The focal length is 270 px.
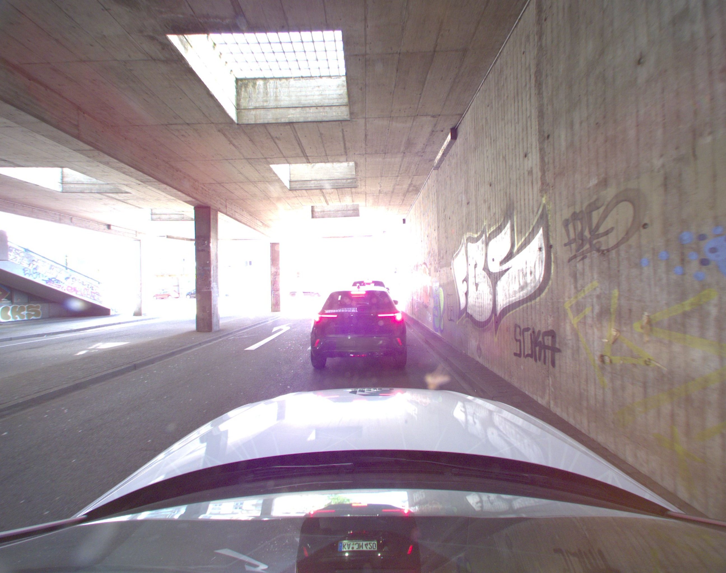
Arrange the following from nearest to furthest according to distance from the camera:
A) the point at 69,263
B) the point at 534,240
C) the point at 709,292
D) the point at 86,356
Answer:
the point at 709,292
the point at 534,240
the point at 86,356
the point at 69,263

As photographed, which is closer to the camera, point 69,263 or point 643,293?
point 643,293

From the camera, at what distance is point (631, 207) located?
2109 mm

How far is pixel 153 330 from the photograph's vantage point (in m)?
10.3

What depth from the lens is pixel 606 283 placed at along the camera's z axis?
7.66 ft

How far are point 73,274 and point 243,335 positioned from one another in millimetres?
12472

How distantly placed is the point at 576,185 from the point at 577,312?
1217mm

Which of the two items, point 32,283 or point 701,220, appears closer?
point 701,220

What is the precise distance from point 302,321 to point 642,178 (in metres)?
11.6

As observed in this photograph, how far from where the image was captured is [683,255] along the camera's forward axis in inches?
69.2

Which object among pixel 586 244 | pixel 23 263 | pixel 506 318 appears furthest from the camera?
pixel 23 263

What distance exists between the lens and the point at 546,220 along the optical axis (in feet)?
10.1

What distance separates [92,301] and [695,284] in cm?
2157

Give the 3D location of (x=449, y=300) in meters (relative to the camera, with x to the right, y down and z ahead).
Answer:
(2.03, 0.39, 6.76)

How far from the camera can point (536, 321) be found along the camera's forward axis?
3.29m

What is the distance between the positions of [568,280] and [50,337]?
1508 cm

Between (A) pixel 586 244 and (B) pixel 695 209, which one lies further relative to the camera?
(A) pixel 586 244

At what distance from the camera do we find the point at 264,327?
1021cm

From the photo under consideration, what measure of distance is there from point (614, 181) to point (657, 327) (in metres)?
1.19

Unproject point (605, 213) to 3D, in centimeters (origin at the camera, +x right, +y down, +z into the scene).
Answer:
(203, -60, 232)

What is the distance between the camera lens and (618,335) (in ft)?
7.37

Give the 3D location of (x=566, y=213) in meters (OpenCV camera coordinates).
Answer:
(2.04, -0.73, 2.78)

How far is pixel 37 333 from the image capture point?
1019 centimetres
